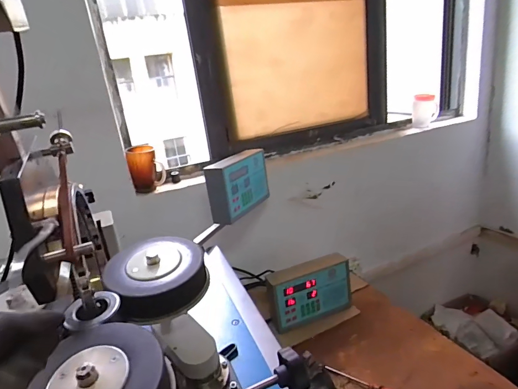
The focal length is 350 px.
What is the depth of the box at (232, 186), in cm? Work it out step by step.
Edges: (231, 155), (243, 216)
True span ≈ 17.1 cm
Span in pixels = √((243 - 231)² + (216 - 155)²) = 62 px
Depth = focal length × true span / span in pixels = 350 × 17.1 / 62 = 96.5 cm
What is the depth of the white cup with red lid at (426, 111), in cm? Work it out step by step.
Edges: (424, 93), (424, 128)
True span ≈ 12.7 cm
Span in pixels = 128 - 93 = 35 px
Depth = focal length × true span / span in pixels = 350 × 12.7 / 35 = 127.0 cm
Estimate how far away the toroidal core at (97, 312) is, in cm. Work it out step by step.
Edges: (63, 323), (120, 301)
True span ≈ 7.0 cm
Span in pixels = √((120 - 63)² + (323 - 301)²) = 61 px
Depth = focal length × true span / span in pixels = 350 × 7.0 / 61 = 40.2 cm
